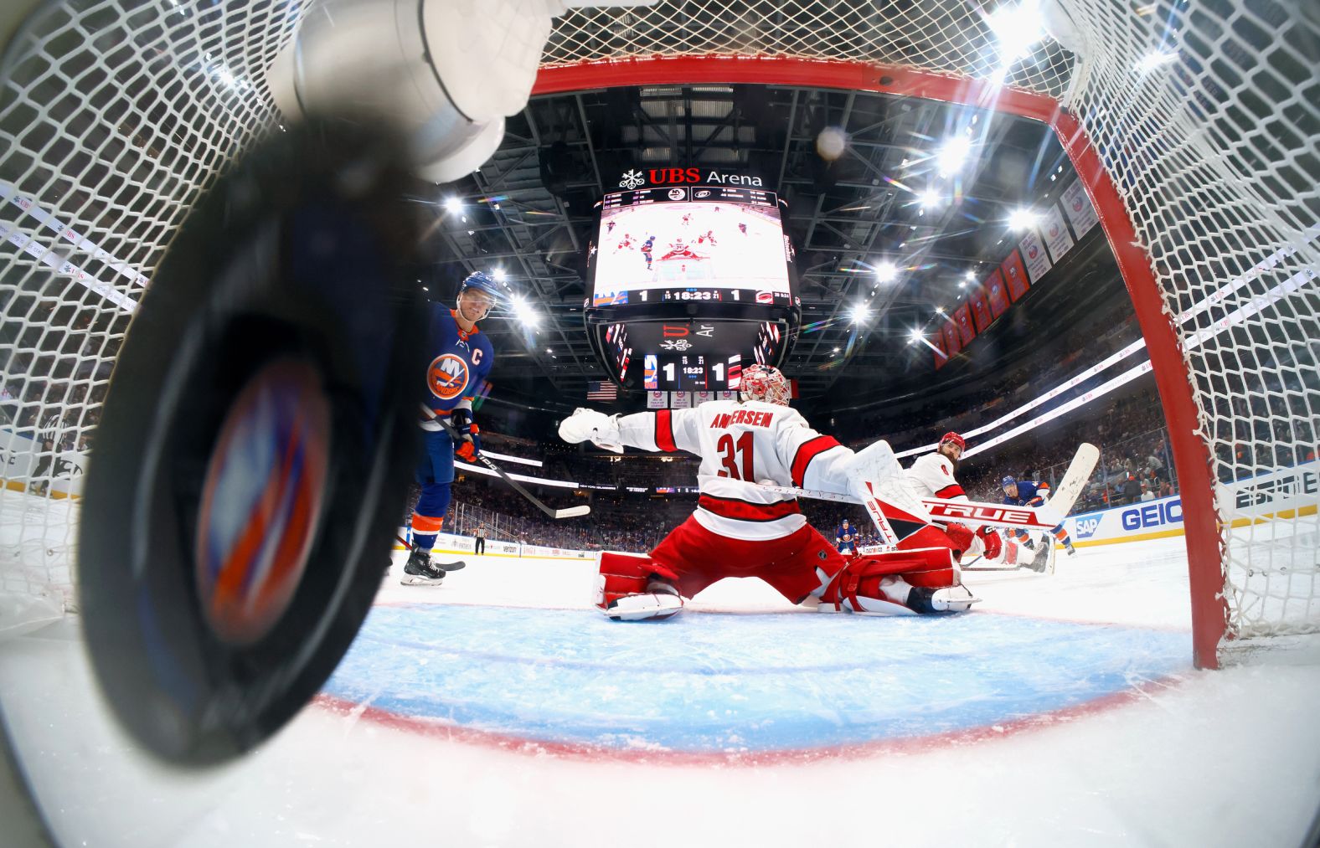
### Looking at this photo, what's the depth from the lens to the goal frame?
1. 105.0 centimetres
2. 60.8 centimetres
1

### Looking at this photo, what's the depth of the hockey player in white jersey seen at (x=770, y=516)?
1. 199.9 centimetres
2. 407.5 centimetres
1

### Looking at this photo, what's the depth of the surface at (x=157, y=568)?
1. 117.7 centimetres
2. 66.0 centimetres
2

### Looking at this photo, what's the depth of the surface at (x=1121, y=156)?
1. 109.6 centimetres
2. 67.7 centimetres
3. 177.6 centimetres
1

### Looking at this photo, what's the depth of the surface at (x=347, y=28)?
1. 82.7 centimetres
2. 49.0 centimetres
1

